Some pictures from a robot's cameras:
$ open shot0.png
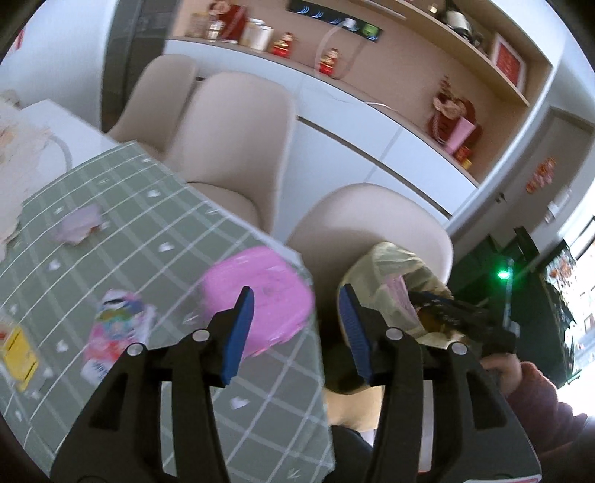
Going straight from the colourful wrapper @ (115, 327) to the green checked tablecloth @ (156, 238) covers 13 centimeters.
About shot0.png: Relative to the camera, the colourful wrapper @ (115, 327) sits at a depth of 18 centimeters.
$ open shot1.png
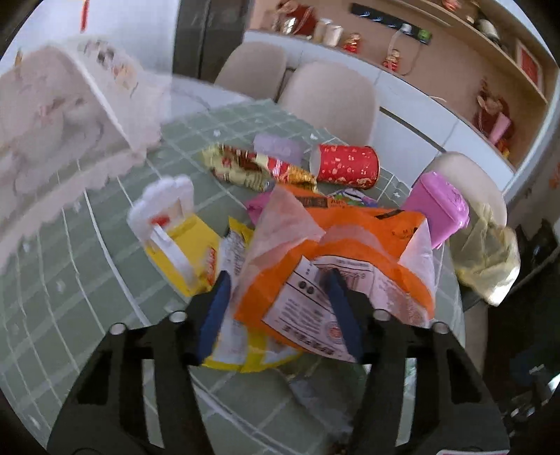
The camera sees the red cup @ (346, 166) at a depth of 26 centimeters.
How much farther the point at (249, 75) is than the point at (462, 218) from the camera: 67 centimeters.
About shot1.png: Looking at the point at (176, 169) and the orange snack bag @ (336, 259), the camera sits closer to the orange snack bag @ (336, 259).
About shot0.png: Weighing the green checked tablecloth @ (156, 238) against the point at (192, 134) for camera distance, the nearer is the green checked tablecloth @ (156, 238).
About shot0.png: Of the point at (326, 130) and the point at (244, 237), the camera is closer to the point at (244, 237).
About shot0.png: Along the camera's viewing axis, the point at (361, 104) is 72 centimeters out.
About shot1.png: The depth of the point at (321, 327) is 11 centimeters.
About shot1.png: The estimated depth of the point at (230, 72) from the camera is 89 centimeters.
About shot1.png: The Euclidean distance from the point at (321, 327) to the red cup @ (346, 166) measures 21 centimeters.
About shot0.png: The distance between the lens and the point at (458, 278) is 152 centimeters.
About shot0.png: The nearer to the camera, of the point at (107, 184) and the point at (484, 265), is the point at (107, 184).
